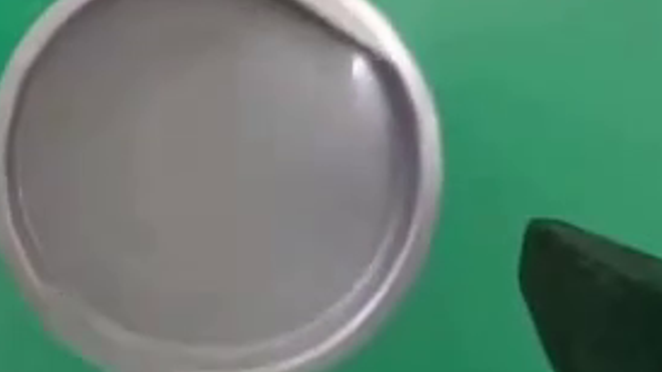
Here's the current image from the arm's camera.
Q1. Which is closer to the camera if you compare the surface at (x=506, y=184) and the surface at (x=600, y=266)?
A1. Of the surface at (x=600, y=266) and the surface at (x=506, y=184), the one nearer the lens is the surface at (x=600, y=266).

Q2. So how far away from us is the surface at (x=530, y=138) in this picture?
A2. From where the picture was taken, the surface at (x=530, y=138) is about 16.8 cm away.

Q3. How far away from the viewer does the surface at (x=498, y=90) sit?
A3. The depth at the surface at (x=498, y=90) is 16.4 cm.

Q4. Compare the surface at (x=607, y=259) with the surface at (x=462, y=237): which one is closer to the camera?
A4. In the comparison between the surface at (x=607, y=259) and the surface at (x=462, y=237), the closer to the camera is the surface at (x=607, y=259).

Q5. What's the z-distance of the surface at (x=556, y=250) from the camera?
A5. The distance between the lens and the surface at (x=556, y=250) is 10.8 cm.

